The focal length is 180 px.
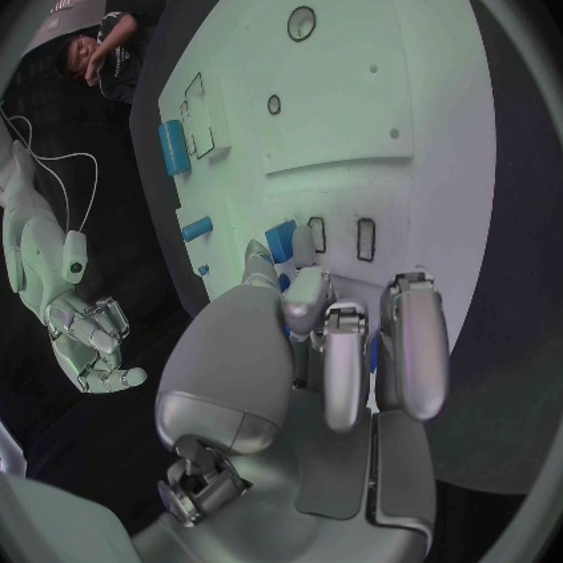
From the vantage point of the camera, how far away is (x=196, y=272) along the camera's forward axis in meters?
0.298

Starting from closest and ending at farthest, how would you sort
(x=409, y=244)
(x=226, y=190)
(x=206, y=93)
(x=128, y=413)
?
(x=409, y=244) < (x=206, y=93) < (x=226, y=190) < (x=128, y=413)

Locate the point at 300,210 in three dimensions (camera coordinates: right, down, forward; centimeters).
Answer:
(1.4, -4.4, 13.6)

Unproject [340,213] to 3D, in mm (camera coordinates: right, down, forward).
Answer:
(40, -37, 117)

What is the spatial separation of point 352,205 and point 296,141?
0.053 meters

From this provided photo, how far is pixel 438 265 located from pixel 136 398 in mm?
916

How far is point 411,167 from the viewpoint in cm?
8.2

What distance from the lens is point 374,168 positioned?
9.6cm

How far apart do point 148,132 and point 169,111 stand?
0.148 m

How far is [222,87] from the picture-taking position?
133mm

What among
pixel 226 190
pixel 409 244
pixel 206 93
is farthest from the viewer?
pixel 226 190

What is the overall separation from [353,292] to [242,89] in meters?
0.170

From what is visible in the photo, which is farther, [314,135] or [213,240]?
[213,240]

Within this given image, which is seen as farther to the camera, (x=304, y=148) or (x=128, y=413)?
(x=128, y=413)

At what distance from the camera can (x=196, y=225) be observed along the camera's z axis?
0.199 meters

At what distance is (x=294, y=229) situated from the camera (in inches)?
5.34

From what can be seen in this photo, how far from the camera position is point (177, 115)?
0.188 m

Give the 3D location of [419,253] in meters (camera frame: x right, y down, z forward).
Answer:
(0.091, -0.015, 0.098)

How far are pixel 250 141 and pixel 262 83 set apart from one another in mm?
43

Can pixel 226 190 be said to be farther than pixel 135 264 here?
No

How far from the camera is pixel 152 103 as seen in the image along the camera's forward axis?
0.231 meters

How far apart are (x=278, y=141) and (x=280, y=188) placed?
31mm

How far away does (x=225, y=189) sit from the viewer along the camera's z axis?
7.24 inches
